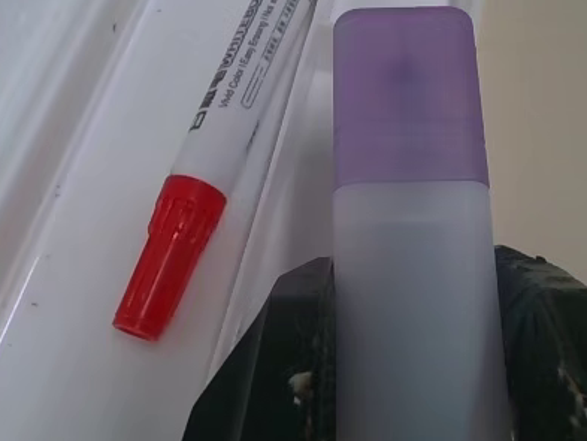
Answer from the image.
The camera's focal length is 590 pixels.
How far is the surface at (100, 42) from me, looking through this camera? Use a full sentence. Measured from the camera, the surface at (100, 42) is 15.8 cm away.
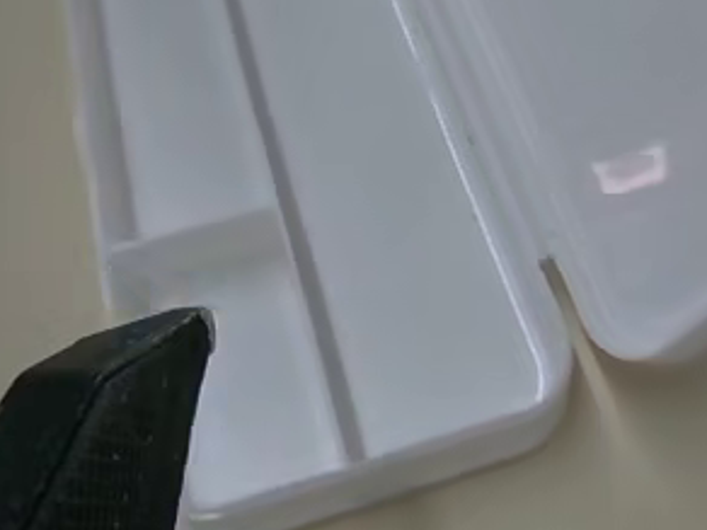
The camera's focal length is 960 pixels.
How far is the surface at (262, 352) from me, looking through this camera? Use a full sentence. Measured from the camera, the surface at (262, 352) is 21.0 cm away.
